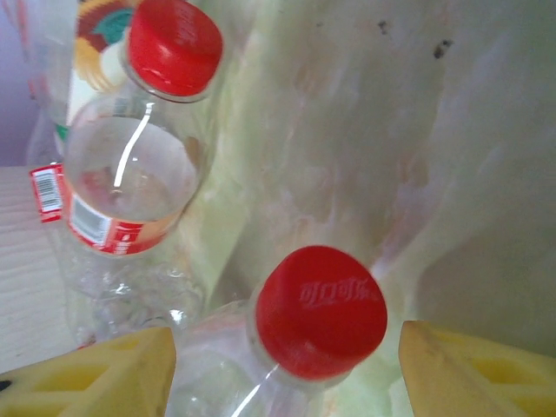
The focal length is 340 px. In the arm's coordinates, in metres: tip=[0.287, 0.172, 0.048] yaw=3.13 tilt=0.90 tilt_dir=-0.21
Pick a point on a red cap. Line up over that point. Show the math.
Red cap: pixel (321, 306)
Spot straight below the gripper: (366, 297)
Offset right in the image ≈ 0.018 m (measured parallel to the ground, though from here the point appears left of the landing spot)
Offset up in the image ≈ 0.020 m (measured parallel to the ground, though from here the point appears below the landing spot)
Image right, in the arm's axes = (cos(yaw), sin(yaw)) = (cos(3.13), sin(3.13)) = (-1.000, 0.012)
Image up, in the arm's axes = (-sin(yaw), cos(yaw)) = (-0.012, -1.000)
Move = offset right · image right + offset up · image up = 0.018 · (-1.000, 0.012) + 0.020 · (-0.012, -1.000) = (-0.018, -0.020) m
New position = tip + move = (0.287, 0.172) + (-0.018, -0.020) = (0.269, 0.152) m
Distance to move = √((-0.018)² + (-0.020)²) = 0.027 m
Already lined up (within 0.02 m)? 0.027 ≥ 0.02, so no
